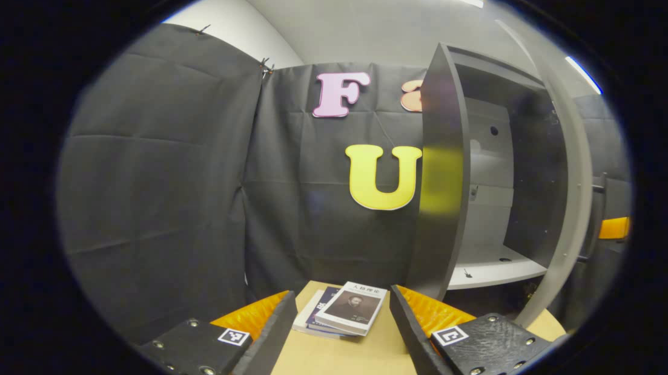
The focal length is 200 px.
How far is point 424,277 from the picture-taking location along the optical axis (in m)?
0.45

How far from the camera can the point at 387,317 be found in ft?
1.97

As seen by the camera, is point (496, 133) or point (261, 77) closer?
point (496, 133)

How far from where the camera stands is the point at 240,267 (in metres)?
0.80

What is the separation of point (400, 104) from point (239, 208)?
39.64 inches

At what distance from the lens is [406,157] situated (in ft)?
2.71

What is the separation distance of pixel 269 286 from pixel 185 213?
25.33 inches

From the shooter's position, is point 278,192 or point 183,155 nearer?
point 183,155

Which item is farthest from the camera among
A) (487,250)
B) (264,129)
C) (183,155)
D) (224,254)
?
(264,129)

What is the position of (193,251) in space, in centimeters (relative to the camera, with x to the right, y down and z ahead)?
(-59.5, 29.1, 61.0)

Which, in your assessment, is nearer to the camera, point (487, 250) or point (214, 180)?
point (487, 250)

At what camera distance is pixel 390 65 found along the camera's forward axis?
36.03 inches

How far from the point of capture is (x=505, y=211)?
21.10 inches

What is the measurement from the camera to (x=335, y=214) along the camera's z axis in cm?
87.7

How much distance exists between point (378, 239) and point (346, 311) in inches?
16.12

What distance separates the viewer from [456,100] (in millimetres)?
305

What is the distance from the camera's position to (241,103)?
0.89 meters

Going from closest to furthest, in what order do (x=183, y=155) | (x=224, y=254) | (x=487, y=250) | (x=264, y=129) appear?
(x=487, y=250), (x=183, y=155), (x=224, y=254), (x=264, y=129)

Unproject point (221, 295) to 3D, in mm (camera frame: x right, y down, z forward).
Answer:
(-544, 564, 662)

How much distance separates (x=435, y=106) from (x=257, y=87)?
39.51 inches

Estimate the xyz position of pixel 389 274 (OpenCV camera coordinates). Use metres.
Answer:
(0.268, 0.482, 0.826)

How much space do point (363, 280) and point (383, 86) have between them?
46.17 inches

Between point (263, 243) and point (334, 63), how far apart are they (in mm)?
1232
